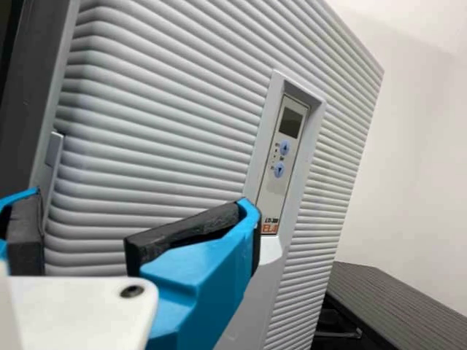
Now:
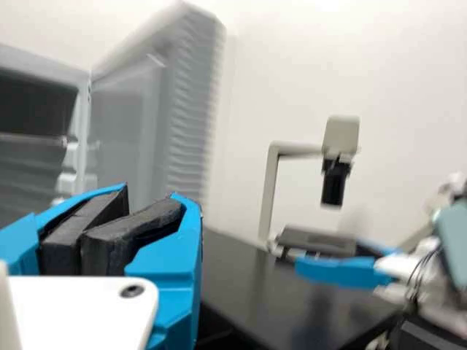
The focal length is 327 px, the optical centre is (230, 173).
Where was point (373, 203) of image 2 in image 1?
out of view
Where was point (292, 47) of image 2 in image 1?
out of view
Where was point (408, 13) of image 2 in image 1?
out of view
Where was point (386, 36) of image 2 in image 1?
out of view
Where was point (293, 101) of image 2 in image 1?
out of view
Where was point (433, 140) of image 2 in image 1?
out of view
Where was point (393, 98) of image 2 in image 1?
out of view
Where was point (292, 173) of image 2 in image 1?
out of view
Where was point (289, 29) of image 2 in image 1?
out of view
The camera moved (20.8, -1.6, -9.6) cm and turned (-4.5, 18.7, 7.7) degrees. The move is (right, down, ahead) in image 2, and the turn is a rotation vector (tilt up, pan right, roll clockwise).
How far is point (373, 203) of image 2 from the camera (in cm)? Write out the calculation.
Match in image 1: out of view, so can't triangulate
Depth by eye ≈ 78.6 cm
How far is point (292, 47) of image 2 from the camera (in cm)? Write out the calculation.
Match in image 1: out of view, so can't triangulate
Depth by eye ≈ 96.8 cm
